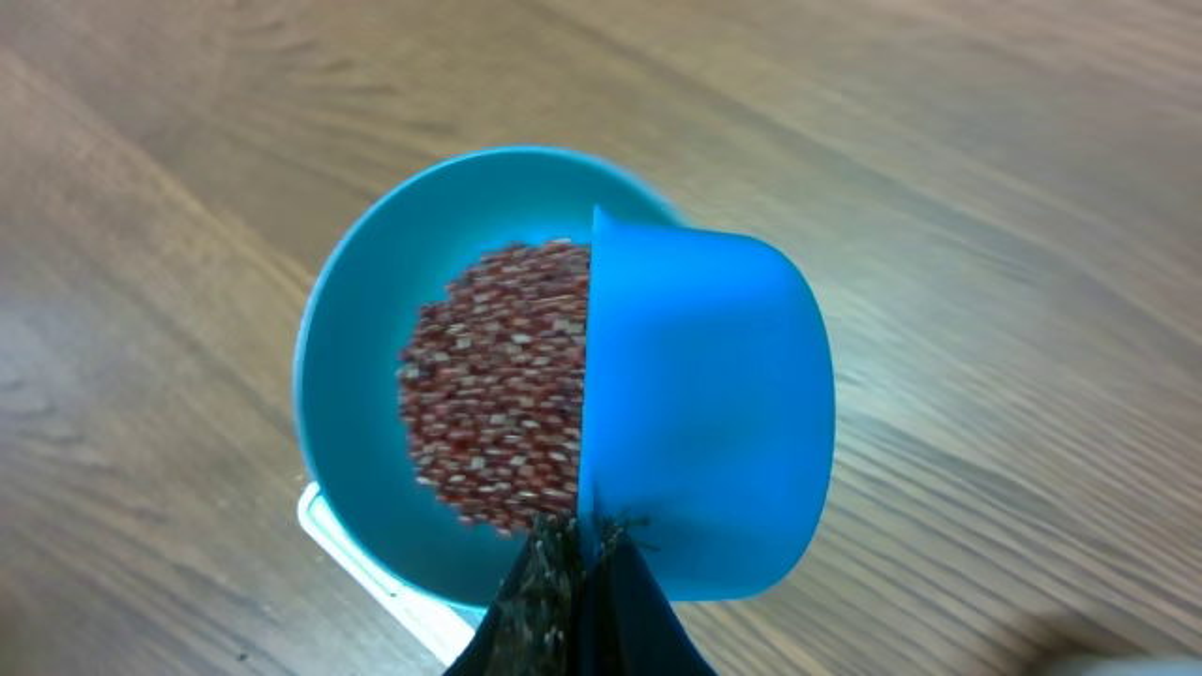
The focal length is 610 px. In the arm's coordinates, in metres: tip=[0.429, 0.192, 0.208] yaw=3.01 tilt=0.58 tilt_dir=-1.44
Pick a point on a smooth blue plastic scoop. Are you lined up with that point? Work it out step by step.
Smooth blue plastic scoop: at (707, 444)
Going straight down, the gripper lands at: (667, 459)
Error right in the picture ≈ 0.018 m
Error up in the picture ≈ 0.017 m
Picture right, in the arm's axes = (cos(yaw), sin(yaw)) = (cos(3.01), sin(3.01)) = (-0.991, 0.131)
Picture up, in the arm's axes = (-sin(yaw), cos(yaw)) = (-0.131, -0.991)
Move = error right × picture right + error up × picture up = 0.018 × (-0.991, 0.131) + 0.017 × (-0.131, -0.991) = (-0.020, -0.014) m
New position = tip + move = (0.429, 0.192) + (-0.020, -0.014) = (0.409, 0.178) m
Distance to move = √((-0.020)² + (-0.014)²) = 0.024 m
Lined up (within 0.02 m)? 0.024 ≥ 0.02, so no
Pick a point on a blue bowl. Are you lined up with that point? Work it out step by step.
Blue bowl: at (502, 196)
Going straight down, the gripper lands at: (667, 459)
Error right in the picture ≈ -0.064 m
Error up in the picture ≈ 0.113 m
Picture right, in the arm's axes = (cos(yaw), sin(yaw)) = (cos(3.01), sin(3.01)) = (-0.991, 0.131)
Picture up, in the arm's axes = (-sin(yaw), cos(yaw)) = (-0.131, -0.991)
Move = error right × picture right + error up × picture up = -0.064 × (-0.991, 0.131) + 0.113 × (-0.131, -0.991) = (0.049, -0.120) m
New position = tip + move = (0.429, 0.192) + (0.049, -0.120) = (0.478, 0.072) m
Distance to move = √(0.049² + (-0.120)²) = 0.130 m
Lined up (within 0.02 m)? 0.130 ≥ 0.02, so no
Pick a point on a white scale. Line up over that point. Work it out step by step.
White scale: at (444, 626)
Going straight down, the gripper lands at: (667, 459)
Error right in the picture ≈ -0.110 m
Error up in the picture ≈ -0.083 m
Picture right, in the arm's axes = (cos(yaw), sin(yaw)) = (cos(3.01), sin(3.01)) = (-0.991, 0.131)
Picture up, in the arm's axes = (-sin(yaw), cos(yaw)) = (-0.131, -0.991)
Move = error right × picture right + error up × picture up = -0.110 × (-0.991, 0.131) + (-0.083) × (-0.131, -0.991) = (0.120, 0.068) m
New position = tip + move = (0.429, 0.192) + (0.120, 0.068) = (0.549, 0.260) m
Distance to move = √(0.120² + 0.068²) = 0.138 m
Lined up before the move (within 0.02 m)? 0.138 ≥ 0.02, so no
